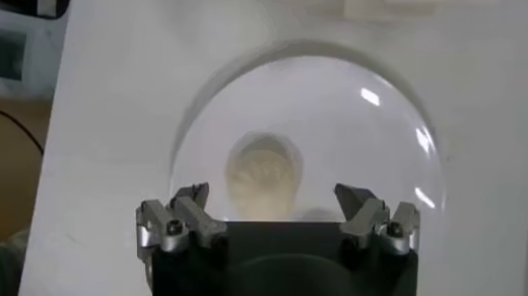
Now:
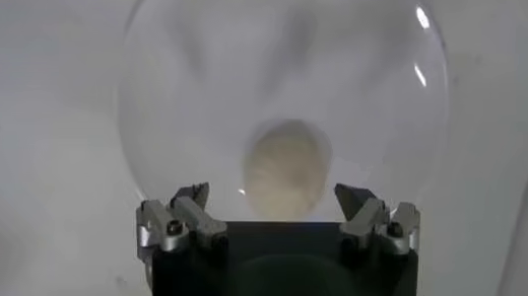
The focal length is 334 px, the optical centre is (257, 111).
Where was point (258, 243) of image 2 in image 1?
on the gripper
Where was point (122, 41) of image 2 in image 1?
[171, 156]
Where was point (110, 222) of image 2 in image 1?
out of view
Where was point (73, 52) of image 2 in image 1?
[133, 169]
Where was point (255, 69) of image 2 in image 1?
[281, 169]
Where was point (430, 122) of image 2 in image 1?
[433, 198]
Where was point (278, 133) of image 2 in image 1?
[305, 220]
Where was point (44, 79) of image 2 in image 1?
[110, 194]
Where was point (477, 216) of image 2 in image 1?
[490, 275]
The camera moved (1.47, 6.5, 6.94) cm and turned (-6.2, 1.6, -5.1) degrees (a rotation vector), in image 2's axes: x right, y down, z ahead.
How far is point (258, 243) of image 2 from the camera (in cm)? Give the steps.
Same point in image 1: it moves with the camera, so can't triangulate
Depth ≈ 14.8 cm
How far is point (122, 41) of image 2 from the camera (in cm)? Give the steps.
Same point in image 1: (171, 156)
Lens distortion: small
Without the rotation = (171, 156) rotated by (6.2, -1.6, 5.1) degrees = (160, 112)
Parallax in y = 112 - 41 = 71 px
Pixels from centre = 112 - 111 = 1 px
Depth = (focal length × move down - pixels from centre × move ahead) / parallax = (334 × 6.5 - 1 × 6.94) / 71 = (2171 - 6.94) / 71 = 2164.06 / 71 = 30.5 cm
